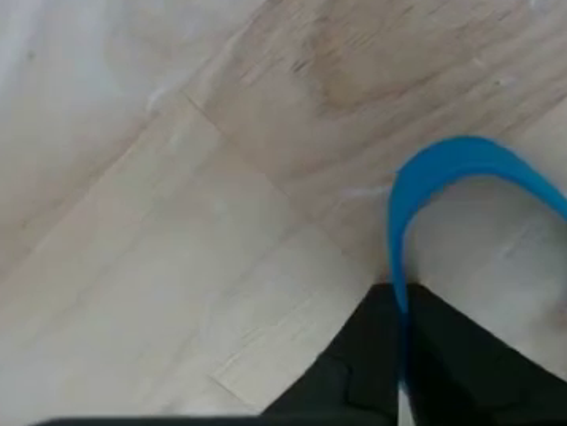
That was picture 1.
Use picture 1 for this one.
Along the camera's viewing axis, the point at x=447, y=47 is 8.1 centimeters out.
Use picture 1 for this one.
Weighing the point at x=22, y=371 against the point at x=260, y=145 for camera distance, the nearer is the point at x=260, y=145.
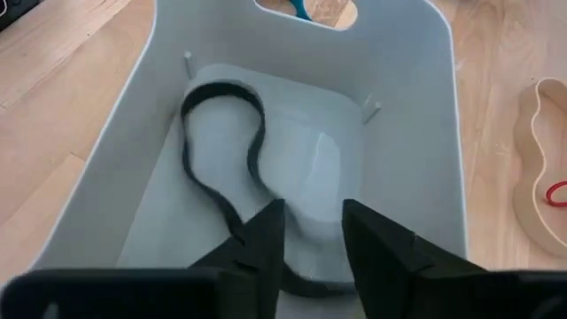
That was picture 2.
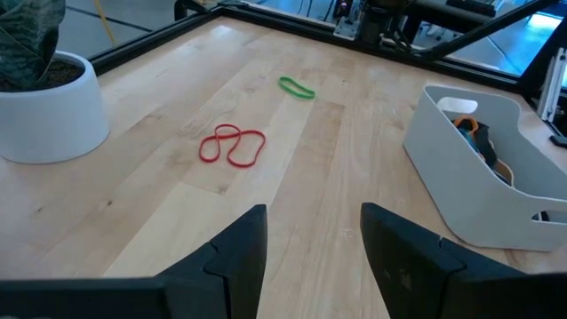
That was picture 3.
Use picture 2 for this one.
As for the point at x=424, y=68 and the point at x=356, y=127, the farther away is the point at x=356, y=127.
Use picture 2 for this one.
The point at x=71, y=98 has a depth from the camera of 17.7 centimeters.
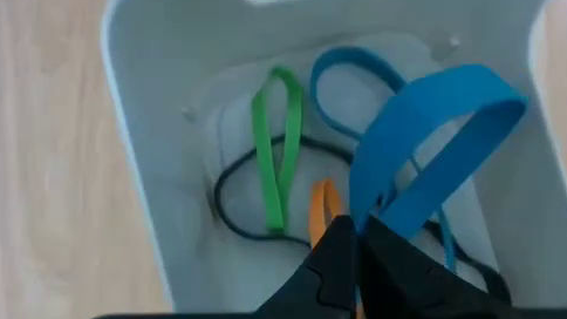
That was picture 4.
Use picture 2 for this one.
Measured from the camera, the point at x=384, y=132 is 17.0 centimeters away.
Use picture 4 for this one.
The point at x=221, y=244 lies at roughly 17.1 centimeters from the camera.
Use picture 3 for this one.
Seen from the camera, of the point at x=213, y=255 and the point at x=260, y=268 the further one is the point at x=260, y=268.
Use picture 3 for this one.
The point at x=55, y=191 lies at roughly 25.2 centimeters from the camera.
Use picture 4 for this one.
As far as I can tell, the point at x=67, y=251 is 16.8 centimeters from the camera.
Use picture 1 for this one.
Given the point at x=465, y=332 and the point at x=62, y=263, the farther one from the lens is the point at x=62, y=263.
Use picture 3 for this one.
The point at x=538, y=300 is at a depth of 3.9 centimeters.
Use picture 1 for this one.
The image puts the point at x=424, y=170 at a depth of 9.0 centimeters.
